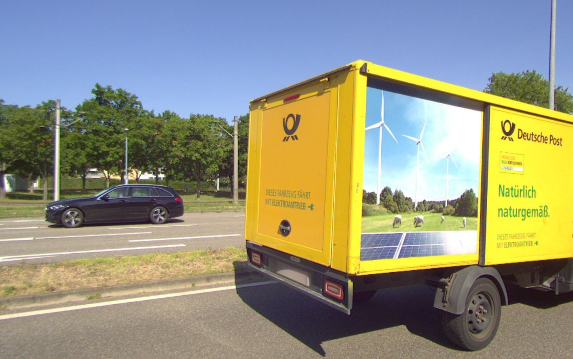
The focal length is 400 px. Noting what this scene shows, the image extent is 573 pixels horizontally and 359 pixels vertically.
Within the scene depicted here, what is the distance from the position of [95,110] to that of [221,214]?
123 ft

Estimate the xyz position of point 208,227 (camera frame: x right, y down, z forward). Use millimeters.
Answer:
(-452, 267, 2293)

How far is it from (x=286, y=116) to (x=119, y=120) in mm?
37017

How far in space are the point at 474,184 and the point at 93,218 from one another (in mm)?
13074

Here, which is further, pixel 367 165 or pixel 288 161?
pixel 367 165

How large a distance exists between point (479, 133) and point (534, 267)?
5.09 ft

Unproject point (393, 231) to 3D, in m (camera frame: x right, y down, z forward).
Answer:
(0.83, 0.39, 3.10)

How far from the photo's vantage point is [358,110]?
2.91m

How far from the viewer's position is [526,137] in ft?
13.0

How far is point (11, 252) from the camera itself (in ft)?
25.1

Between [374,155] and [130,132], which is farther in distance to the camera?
[130,132]

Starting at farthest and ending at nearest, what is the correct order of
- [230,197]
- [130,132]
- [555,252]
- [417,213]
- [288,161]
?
1. [130,132]
2. [555,252]
3. [417,213]
4. [288,161]
5. [230,197]

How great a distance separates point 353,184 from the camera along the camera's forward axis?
2881 millimetres

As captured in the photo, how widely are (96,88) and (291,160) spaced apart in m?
40.6

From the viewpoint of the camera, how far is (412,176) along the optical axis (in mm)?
3167

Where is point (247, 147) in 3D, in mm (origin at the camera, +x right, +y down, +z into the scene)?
(-240, -188, 2434)

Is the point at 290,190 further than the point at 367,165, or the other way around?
the point at 367,165

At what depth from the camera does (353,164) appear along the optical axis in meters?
2.87

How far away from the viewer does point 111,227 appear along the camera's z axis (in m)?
12.4

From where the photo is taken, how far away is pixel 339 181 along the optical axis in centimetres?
283

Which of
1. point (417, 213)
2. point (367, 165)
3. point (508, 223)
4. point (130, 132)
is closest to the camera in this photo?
point (367, 165)

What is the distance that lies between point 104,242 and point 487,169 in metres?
8.19

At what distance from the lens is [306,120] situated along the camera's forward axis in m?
2.66
